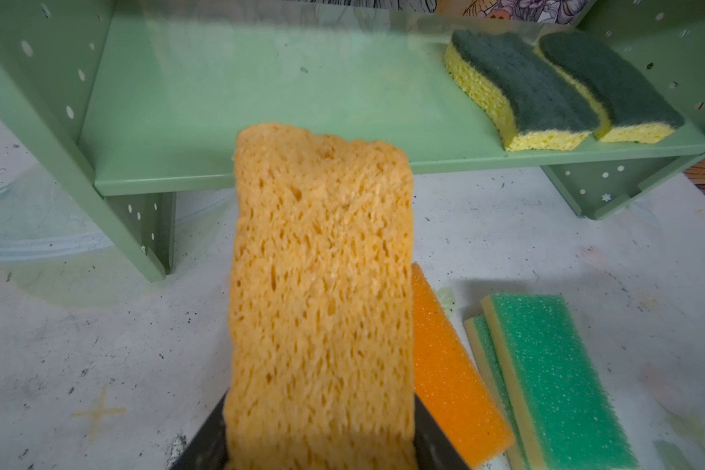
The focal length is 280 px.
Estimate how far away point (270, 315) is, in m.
0.073
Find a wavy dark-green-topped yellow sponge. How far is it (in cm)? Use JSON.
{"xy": [541, 115], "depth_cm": 18.5}
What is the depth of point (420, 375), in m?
0.177
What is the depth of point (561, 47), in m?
0.248
